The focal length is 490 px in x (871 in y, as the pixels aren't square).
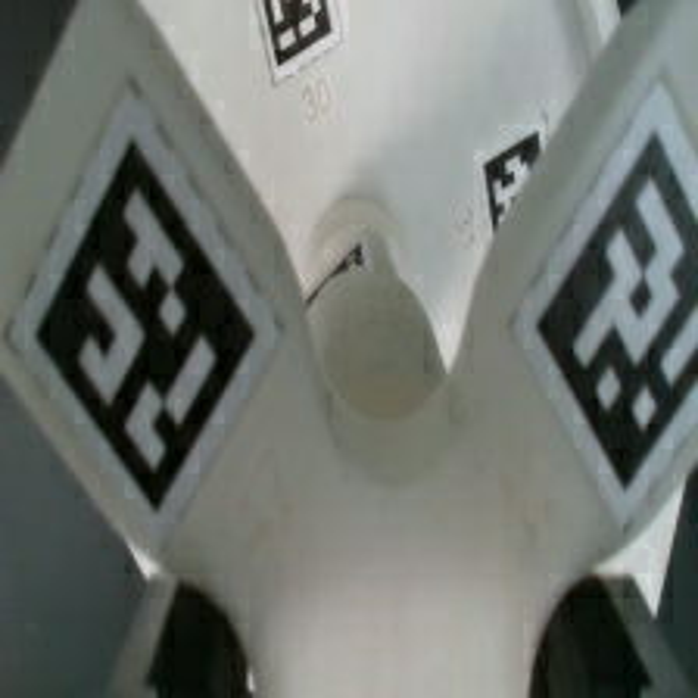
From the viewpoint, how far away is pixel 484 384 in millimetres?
66

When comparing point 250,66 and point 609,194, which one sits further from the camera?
point 250,66

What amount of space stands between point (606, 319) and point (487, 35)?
0.406ft

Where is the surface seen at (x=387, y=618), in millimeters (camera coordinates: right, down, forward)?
(5, 23, 74)

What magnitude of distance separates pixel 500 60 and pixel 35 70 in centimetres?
15.9

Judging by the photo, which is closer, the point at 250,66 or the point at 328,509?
the point at 328,509

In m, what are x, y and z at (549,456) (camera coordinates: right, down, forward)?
(0.027, 0.009, 0.067)

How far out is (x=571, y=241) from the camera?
2.37 inches

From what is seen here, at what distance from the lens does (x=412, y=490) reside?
69 mm

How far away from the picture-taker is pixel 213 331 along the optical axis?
2.41 inches

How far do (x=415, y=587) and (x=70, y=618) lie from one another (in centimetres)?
19.6

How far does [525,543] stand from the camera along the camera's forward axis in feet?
0.235

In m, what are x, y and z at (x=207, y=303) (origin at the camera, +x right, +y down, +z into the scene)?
(-0.018, -0.003, 0.060)

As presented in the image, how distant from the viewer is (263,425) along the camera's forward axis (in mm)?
65

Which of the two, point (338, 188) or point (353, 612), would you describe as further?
point (338, 188)

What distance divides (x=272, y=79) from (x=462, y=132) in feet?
0.223

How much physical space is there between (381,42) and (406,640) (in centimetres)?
12.7

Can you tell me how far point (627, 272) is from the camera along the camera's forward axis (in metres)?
0.061

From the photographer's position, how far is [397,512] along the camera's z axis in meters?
0.070

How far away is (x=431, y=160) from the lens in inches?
7.03
